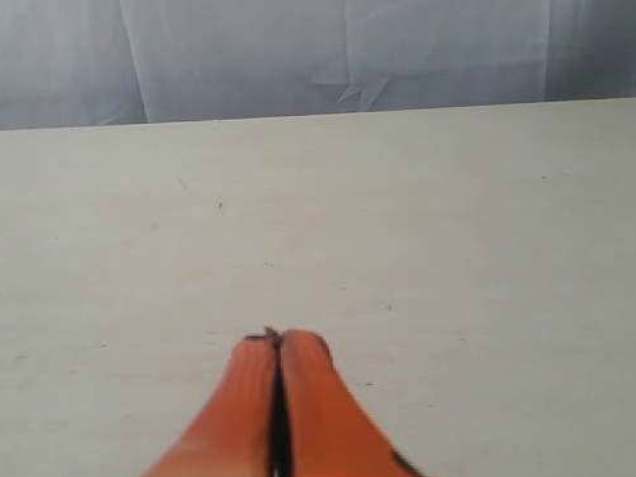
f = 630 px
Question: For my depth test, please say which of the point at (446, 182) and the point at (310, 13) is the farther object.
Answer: the point at (310, 13)

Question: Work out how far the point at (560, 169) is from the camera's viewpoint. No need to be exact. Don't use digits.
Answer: five hundred sixty millimetres

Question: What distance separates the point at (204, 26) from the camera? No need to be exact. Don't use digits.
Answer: six hundred ninety-seven millimetres

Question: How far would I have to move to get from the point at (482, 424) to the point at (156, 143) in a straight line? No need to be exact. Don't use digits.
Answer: four hundred thirty millimetres

